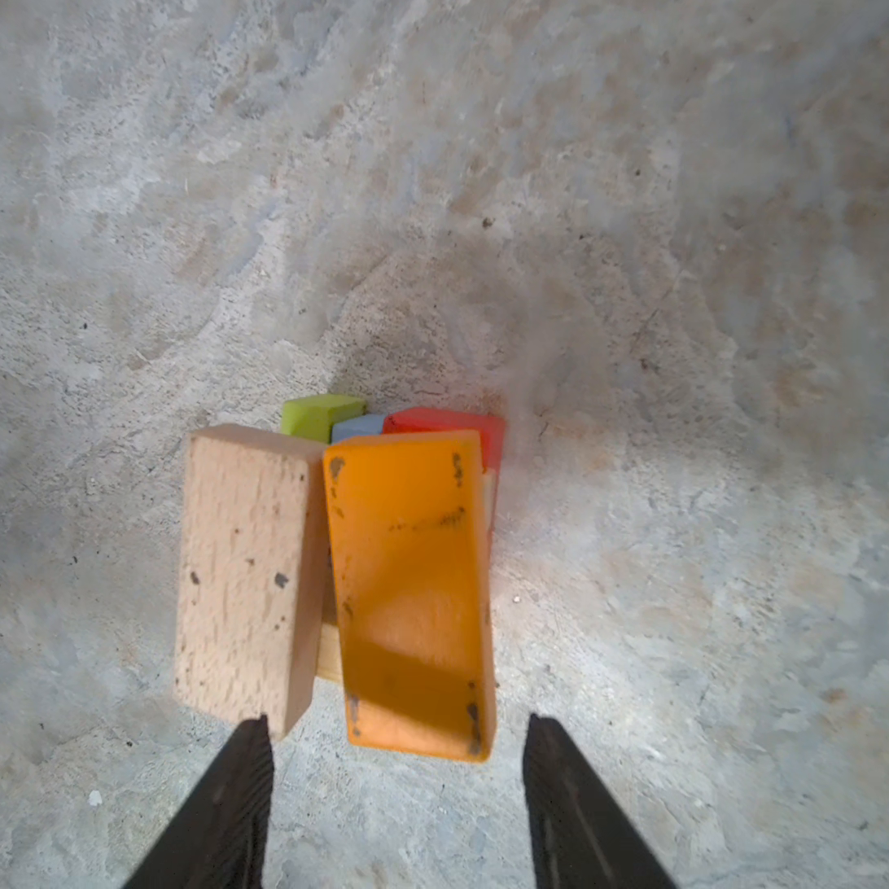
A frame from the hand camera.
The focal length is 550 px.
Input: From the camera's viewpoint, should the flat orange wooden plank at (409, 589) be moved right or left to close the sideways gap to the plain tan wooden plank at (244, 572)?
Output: left
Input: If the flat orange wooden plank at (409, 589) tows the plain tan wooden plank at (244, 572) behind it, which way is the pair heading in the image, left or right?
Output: right
